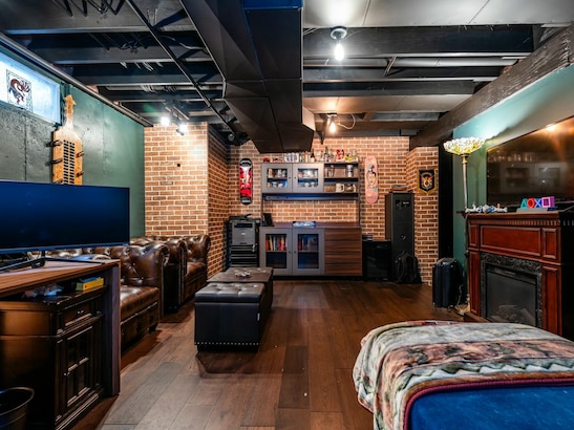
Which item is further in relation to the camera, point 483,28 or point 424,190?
point 424,190

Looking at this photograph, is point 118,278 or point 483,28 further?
point 483,28

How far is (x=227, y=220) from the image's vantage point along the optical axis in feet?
19.5

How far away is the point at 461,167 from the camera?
14.1 ft

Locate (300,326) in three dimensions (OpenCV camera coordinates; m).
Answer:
(0.15, 1.22, 3.14)

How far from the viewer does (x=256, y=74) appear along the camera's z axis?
8.65 ft

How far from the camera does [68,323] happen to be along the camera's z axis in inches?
64.7

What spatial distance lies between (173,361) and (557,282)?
305 centimetres

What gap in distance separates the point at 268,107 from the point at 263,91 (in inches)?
14.4

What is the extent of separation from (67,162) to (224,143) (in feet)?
9.74

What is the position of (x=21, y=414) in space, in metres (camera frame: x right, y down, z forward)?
(-1.22, 0.92, 1.36)

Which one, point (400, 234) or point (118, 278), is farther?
point (400, 234)

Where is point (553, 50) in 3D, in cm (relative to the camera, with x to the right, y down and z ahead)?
(232, -143, 243)

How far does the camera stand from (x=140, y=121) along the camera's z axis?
15.7 ft

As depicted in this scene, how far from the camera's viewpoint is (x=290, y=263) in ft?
17.8

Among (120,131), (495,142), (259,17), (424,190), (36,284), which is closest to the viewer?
(36,284)

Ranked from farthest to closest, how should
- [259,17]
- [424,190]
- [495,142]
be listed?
[424,190], [495,142], [259,17]

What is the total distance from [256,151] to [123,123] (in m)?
2.44

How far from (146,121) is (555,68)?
5.27m

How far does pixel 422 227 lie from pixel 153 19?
496 cm

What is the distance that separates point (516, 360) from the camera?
109 cm

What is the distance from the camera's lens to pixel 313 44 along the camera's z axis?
273 cm

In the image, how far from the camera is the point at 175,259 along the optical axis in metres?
3.68
